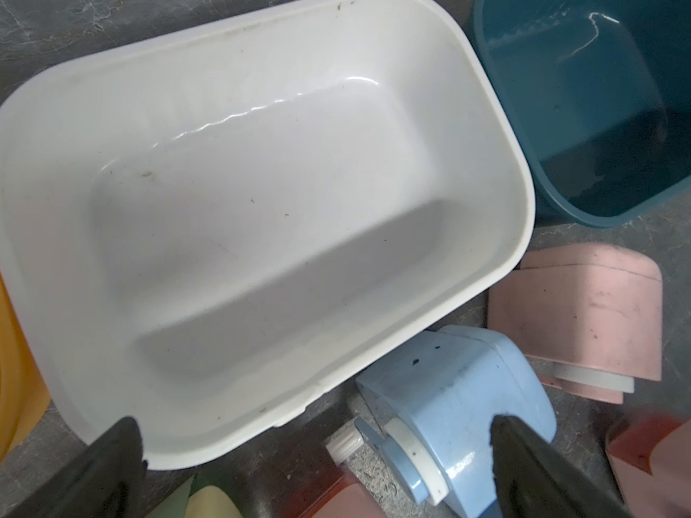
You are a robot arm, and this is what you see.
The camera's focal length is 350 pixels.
Is the left half of the image free of the part of the white storage box located at [239, 198]? no
Which way should the camera pan to push the blue sharpener further from the centre of the view, left or right? left
If each half of the frame held a separate inventory, which half's inventory, left or right, would contain the blue sharpener? right
